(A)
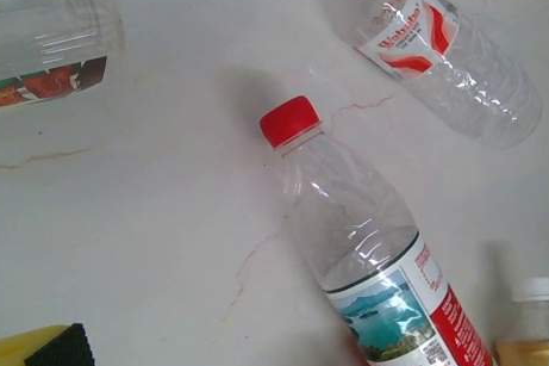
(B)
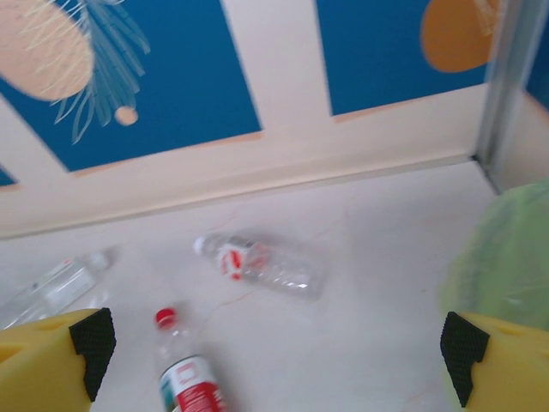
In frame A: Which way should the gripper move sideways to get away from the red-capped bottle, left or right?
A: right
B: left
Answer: B: left
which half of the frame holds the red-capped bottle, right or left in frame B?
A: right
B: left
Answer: B: left
